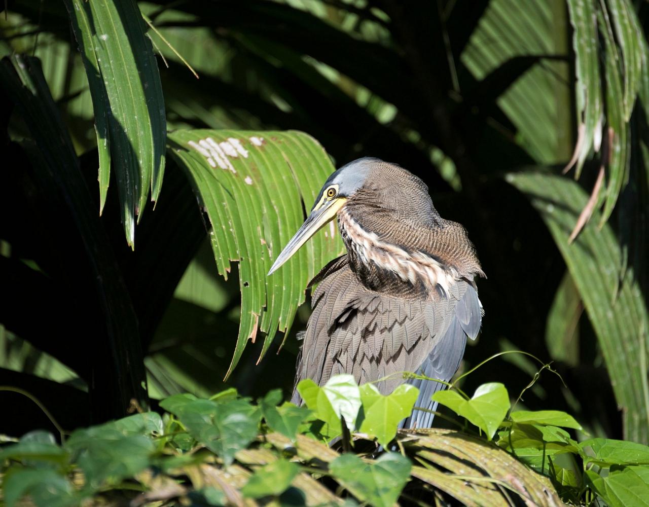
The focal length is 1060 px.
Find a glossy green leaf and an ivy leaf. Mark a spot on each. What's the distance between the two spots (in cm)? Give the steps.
Glossy green leaf: at (261, 217), depth ≈ 150.2 cm
Ivy leaf: at (217, 423), depth ≈ 104.3 cm
Gap across the image ≈ 21.7 cm
Depth gap = 150.2 − 104.3 = 45.9 cm
Distance = √(gap across the image² + depth gap²) = √(21.7² + 45.9²) = 50.8 cm
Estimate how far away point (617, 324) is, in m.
1.842
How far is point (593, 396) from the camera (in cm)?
221.9
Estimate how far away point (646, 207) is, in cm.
184.7
